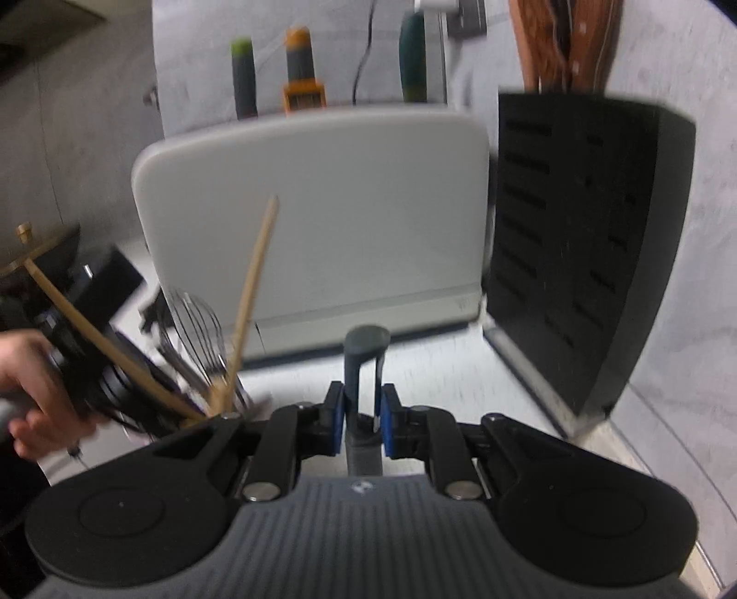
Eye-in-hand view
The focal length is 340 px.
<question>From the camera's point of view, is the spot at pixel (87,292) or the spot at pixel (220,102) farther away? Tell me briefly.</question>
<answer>The spot at pixel (220,102) is further away.</answer>
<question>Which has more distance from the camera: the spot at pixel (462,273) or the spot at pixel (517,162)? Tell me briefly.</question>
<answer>The spot at pixel (462,273) sits farther back.</answer>
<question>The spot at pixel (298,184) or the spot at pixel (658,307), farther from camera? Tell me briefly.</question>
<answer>The more distant is the spot at pixel (298,184).</answer>
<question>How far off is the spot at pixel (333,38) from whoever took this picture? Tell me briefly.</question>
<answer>It's roughly 0.350m from the lens.</answer>
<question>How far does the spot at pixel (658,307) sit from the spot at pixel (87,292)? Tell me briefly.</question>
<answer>That's roughly 0.370m.</answer>
